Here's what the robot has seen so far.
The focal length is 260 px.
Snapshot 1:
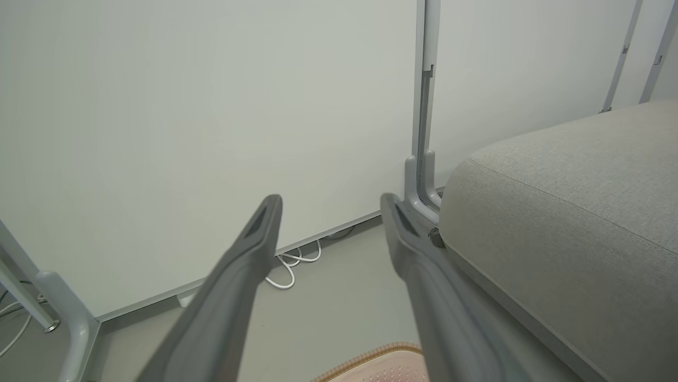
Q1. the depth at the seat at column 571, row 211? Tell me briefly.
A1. Roughly 38.1 cm from the viewpoint.

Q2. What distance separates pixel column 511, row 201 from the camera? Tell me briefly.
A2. Estimated at 46.4 cm.

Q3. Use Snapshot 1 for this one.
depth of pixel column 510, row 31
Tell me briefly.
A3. Looks like 80.7 cm.

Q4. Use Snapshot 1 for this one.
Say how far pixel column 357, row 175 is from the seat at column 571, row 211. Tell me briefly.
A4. Somewhere around 49.7 cm.

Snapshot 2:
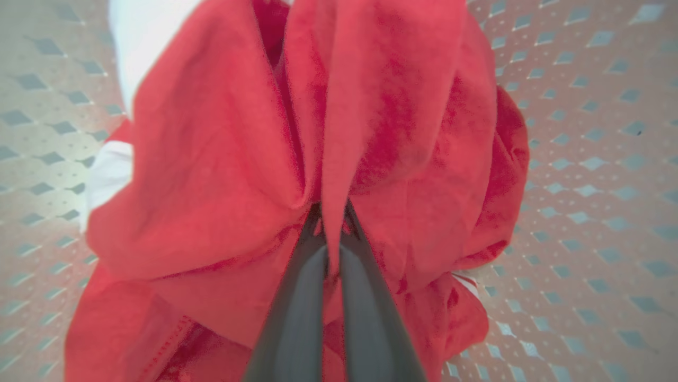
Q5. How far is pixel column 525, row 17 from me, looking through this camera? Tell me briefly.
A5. The depth is 10.3 cm.

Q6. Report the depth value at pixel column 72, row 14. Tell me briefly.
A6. It's about 8.7 cm away.

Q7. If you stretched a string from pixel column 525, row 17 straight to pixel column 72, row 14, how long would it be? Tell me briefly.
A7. Around 17.6 cm, point to point.

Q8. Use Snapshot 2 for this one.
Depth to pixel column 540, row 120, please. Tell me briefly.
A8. 12.3 cm, roughly.

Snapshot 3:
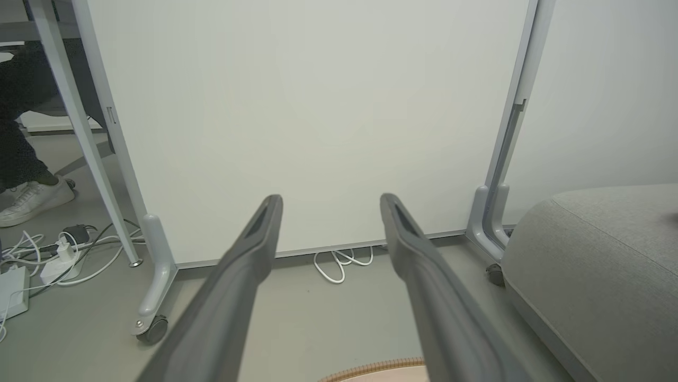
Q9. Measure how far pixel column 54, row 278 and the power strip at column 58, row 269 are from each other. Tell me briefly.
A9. 3.1 cm or so.

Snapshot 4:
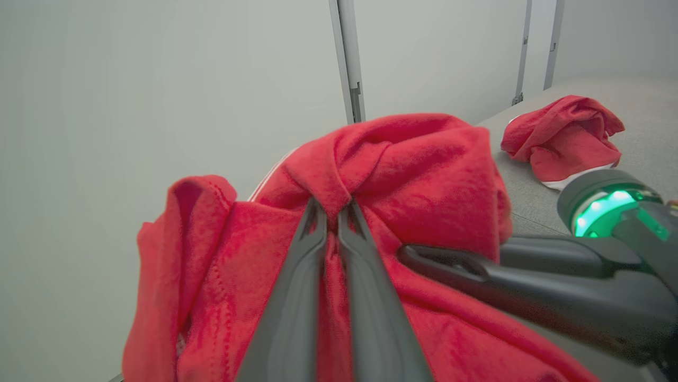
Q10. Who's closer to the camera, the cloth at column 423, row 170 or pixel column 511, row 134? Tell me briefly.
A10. That would be the cloth at column 423, row 170.

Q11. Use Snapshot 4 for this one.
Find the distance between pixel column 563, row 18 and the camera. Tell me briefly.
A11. Close to 115.7 cm.

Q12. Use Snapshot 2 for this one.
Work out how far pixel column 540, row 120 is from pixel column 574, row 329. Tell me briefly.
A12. Just about 9.2 cm.

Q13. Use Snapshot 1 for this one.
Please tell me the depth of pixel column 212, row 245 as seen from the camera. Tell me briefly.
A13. Depth: 66.0 cm.

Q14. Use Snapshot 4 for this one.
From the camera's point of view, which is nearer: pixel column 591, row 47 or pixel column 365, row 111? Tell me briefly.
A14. The nearer one is pixel column 365, row 111.

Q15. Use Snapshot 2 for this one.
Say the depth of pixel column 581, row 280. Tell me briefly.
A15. Maybe 9.6 cm.

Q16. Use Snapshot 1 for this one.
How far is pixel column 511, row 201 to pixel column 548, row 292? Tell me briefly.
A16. Roughly 15.9 cm.

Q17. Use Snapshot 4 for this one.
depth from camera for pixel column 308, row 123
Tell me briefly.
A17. Maybe 68.4 cm.

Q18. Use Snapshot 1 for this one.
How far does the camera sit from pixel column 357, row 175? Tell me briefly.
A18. I'd say 77.4 cm.

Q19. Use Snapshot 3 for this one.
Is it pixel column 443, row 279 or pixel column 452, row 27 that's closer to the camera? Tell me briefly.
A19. Looks like pixel column 443, row 279.

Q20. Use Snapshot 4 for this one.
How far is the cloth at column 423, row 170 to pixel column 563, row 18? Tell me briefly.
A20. I'd say 166.0 cm.

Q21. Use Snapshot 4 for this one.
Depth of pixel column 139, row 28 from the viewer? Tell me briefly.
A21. About 42.4 cm.

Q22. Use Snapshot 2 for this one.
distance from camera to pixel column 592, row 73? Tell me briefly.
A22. I'd estimate 9.6 cm.

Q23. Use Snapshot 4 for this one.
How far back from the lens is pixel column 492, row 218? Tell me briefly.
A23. About 9.0 cm.

